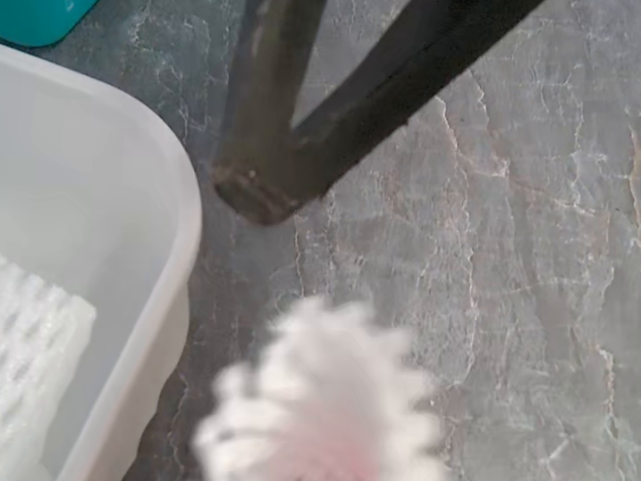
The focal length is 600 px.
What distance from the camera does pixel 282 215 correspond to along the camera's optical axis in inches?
3.84

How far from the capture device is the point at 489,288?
0.796 ft

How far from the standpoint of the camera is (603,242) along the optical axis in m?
0.26

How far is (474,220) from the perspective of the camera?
261 mm

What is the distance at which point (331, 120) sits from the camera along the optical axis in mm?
99

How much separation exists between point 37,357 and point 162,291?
0.104 feet

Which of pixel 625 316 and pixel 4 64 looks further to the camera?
pixel 625 316

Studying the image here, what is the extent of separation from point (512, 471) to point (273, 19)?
17.1cm

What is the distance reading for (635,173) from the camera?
0.28 m

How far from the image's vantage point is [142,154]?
19.2 cm

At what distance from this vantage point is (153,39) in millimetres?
304

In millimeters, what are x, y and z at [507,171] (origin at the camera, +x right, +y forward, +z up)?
(86, 278, 28)

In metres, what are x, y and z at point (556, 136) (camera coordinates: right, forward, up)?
(0.114, 0.293, 0.045)

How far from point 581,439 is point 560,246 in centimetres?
8.1

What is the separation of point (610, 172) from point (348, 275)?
0.455 feet

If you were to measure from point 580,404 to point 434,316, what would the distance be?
0.06 metres

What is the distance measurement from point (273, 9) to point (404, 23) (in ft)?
0.09

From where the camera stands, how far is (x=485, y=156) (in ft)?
0.93

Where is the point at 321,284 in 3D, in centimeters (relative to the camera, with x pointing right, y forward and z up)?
(0.1, 23.7, -1.8)
